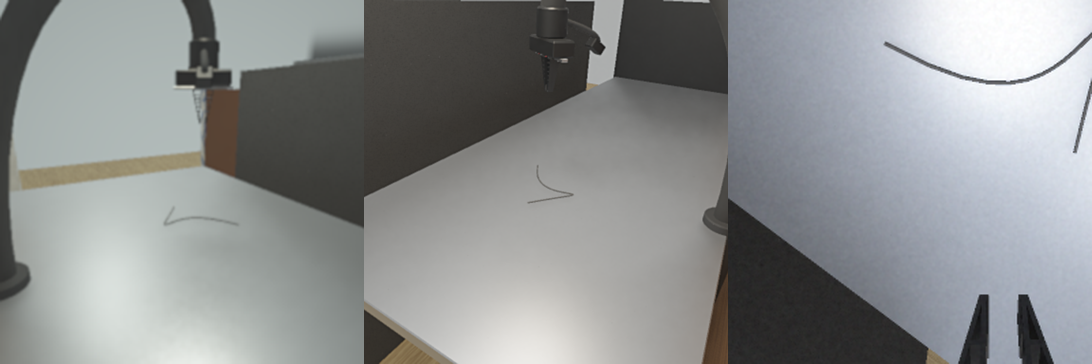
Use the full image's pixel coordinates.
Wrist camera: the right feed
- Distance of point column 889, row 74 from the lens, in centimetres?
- 34.7 cm
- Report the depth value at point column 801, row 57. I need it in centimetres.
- 35.6 cm
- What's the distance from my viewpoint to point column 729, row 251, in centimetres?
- 66.7 cm
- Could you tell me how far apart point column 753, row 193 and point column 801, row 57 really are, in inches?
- 6.8 in
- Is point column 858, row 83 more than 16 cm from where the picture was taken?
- yes
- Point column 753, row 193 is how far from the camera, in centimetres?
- 45.9 cm
